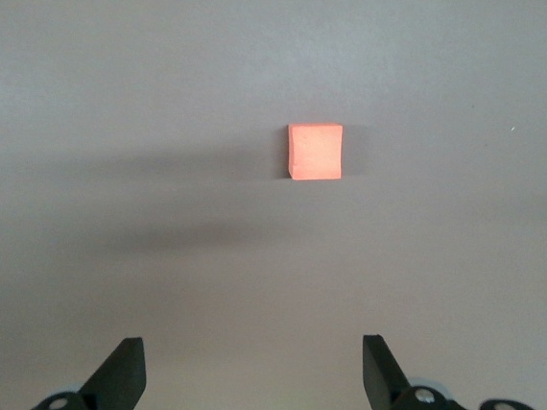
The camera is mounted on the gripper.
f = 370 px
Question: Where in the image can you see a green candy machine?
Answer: I don't see the green candy machine anywhere in the frame.

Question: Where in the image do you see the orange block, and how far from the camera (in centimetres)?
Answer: (315,150), 44.3 centimetres

